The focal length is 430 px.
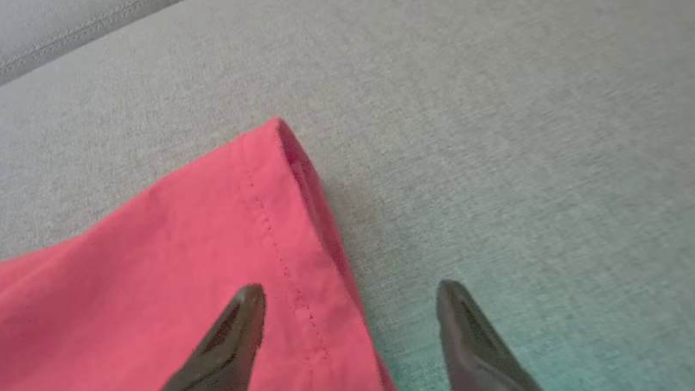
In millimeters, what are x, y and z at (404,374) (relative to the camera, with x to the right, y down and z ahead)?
(17, 51, 117)

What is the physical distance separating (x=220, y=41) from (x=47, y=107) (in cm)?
11.0

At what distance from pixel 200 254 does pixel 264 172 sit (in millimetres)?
32

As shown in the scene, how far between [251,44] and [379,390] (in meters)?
0.208

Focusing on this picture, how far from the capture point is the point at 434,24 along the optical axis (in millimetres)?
223

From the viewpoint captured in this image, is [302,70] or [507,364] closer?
[507,364]

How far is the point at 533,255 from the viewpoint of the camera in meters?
0.133

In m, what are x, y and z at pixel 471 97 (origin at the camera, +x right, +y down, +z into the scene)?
(0.051, -0.039, 0.183)

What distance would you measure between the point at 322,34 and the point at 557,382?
19.9cm

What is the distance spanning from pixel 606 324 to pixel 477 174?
6.5 cm

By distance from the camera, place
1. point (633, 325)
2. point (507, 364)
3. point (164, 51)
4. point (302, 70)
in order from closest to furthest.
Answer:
1. point (507, 364)
2. point (633, 325)
3. point (302, 70)
4. point (164, 51)

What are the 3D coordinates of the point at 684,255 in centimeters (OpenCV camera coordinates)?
(10.1, 1.8, 12.5)

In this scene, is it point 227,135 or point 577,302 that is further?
point 227,135

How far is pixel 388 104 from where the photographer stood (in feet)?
0.622

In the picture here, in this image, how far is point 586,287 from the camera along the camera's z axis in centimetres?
12.3

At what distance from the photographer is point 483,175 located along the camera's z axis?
0.512 ft

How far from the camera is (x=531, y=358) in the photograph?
0.114m

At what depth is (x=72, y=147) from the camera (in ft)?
0.715

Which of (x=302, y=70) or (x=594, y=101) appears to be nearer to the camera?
(x=594, y=101)

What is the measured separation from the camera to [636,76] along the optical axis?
0.175m

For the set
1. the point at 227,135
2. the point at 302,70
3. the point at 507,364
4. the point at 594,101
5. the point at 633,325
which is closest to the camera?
the point at 507,364

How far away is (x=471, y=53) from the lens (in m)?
0.202
